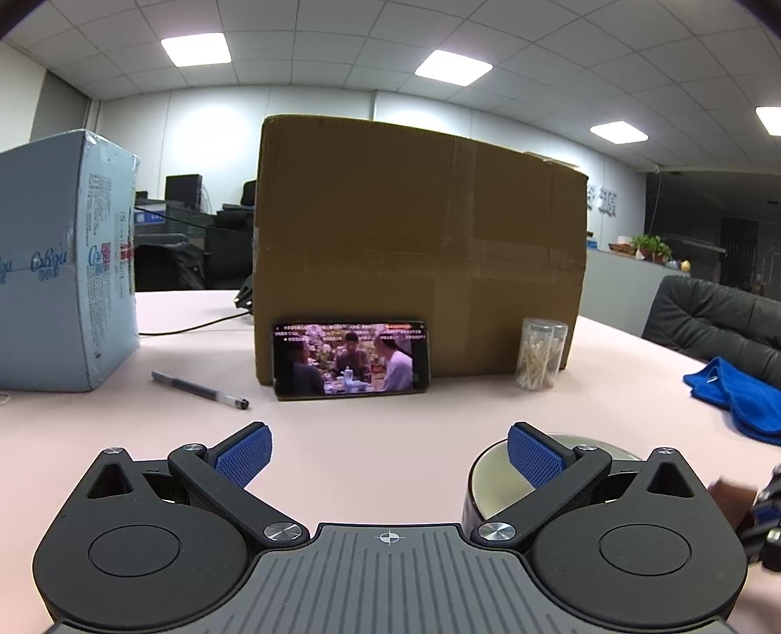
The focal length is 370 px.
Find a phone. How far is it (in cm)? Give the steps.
Location: (326, 360)
Endpoints: (273, 361), (428, 357)
Size in the image = √((428 − 273)² + (361 − 357)²) = 155 px
True size ≈ 16.3 cm
Distance = focal length × true size ÷ size in the image = 370 × 16.3 ÷ 155 = 38.9 cm
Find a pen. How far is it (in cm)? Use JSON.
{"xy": [180, 384], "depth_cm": 33.8}
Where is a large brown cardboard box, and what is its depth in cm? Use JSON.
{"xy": [378, 221], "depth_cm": 35.8}
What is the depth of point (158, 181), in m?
3.197
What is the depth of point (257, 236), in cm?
33.0
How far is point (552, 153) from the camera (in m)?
4.238
